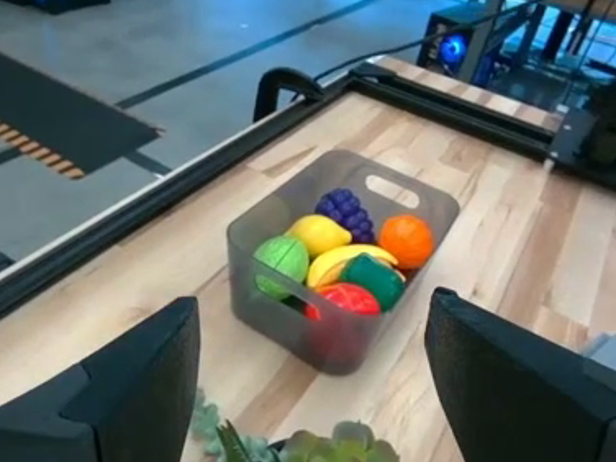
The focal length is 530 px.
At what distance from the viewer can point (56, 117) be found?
7.406 ft

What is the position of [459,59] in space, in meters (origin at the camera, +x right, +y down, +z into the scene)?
(0.750, -0.857, 2.712)

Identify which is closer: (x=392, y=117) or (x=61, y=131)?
(x=392, y=117)

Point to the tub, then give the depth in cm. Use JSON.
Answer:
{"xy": [341, 259], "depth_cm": 47.4}

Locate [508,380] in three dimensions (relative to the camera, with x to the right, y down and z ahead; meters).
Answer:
(0.028, 0.021, 0.078)

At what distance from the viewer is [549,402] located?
6.9 centimetres

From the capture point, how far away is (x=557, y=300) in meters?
0.542

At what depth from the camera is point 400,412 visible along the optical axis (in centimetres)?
40.9

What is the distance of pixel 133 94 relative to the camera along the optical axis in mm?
2533

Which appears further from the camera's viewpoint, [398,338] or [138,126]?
[138,126]

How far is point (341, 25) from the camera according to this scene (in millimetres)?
3799

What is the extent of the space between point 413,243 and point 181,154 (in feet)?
5.993

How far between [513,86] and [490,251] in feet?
9.298

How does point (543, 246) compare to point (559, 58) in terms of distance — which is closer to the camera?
point (543, 246)

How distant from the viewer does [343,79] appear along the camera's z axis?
33.22 inches

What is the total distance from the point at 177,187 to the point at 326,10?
383.4 centimetres

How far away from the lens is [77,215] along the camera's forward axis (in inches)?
70.02

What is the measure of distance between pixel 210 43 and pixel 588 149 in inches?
111.78
